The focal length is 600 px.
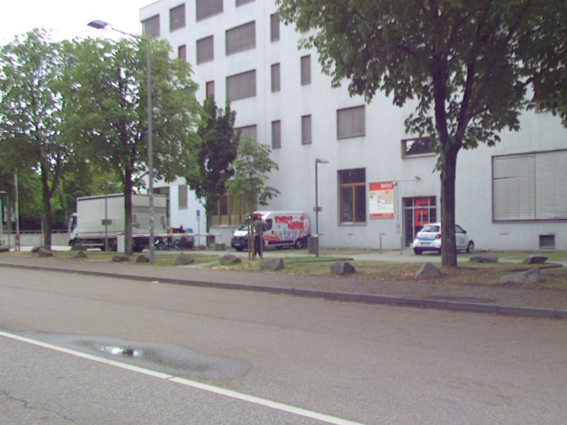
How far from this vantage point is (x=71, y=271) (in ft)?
70.0

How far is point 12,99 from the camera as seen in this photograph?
29813 millimetres

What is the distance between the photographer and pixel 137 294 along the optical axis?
1478 centimetres

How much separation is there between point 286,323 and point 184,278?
334 inches

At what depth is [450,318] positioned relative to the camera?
954 cm

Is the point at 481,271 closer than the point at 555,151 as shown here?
Yes

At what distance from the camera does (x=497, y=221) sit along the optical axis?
3042cm

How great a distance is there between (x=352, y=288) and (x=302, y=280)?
2244mm

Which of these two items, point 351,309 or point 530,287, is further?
point 530,287

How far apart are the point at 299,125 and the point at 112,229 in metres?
13.7

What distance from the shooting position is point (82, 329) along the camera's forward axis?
381 inches

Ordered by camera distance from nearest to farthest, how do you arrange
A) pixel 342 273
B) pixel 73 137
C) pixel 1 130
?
pixel 342 273, pixel 73 137, pixel 1 130

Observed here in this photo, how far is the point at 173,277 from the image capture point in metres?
18.1

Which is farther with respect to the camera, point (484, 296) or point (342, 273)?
point (342, 273)

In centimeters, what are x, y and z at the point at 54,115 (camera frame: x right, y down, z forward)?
(-1117, -465, 3062)

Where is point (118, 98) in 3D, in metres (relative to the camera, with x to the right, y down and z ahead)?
(-6.72, -4.54, 25.41)

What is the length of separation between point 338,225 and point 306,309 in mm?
27173

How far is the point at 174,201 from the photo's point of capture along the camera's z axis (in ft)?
166

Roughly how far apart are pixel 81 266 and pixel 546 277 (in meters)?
17.3

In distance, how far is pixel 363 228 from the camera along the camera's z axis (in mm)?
36479

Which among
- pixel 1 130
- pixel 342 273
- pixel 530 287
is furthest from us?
pixel 1 130

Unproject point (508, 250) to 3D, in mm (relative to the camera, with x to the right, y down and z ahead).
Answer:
(11632, 1915, 29817)

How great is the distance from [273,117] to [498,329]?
35.2 m
